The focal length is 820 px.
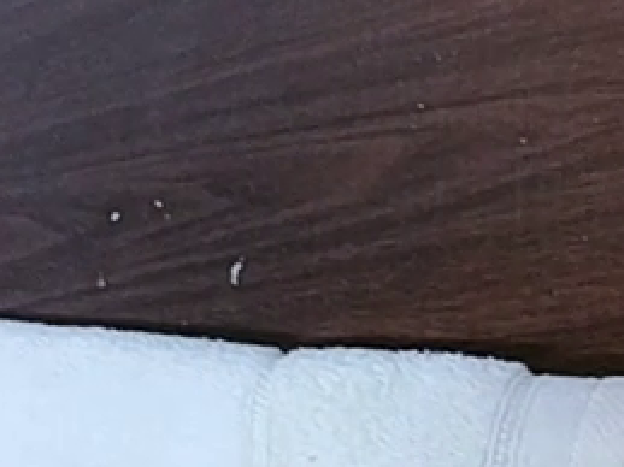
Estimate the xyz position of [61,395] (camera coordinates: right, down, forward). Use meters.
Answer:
(-0.084, 0.055, 0.263)

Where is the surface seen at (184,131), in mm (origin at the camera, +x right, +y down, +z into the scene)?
(-46, -37, 291)

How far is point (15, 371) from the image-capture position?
0.918 ft

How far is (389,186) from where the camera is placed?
0.234 metres

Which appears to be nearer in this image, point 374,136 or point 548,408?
point 548,408

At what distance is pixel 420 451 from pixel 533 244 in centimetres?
6.0

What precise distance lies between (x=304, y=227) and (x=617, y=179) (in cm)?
9.4

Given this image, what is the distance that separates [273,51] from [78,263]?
4.18 inches

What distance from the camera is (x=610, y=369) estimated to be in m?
0.180

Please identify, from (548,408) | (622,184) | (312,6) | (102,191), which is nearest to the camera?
(548,408)

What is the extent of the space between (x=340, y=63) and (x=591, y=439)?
15.1 cm

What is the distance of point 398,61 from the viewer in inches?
9.82

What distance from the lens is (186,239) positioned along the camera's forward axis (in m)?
0.270

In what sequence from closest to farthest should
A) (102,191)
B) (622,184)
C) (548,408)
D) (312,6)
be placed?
(548,408) → (622,184) → (312,6) → (102,191)

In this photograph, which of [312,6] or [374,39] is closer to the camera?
[374,39]

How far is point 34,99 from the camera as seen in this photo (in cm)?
35.9

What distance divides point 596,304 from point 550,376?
0.081 feet

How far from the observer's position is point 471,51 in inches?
9.26

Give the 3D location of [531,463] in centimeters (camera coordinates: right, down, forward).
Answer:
(4.5, 4.8, 16.2)

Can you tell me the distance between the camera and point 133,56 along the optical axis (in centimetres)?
32.8

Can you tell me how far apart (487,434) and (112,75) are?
228 millimetres

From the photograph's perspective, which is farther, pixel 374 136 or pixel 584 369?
pixel 374 136

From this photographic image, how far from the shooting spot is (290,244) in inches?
9.68
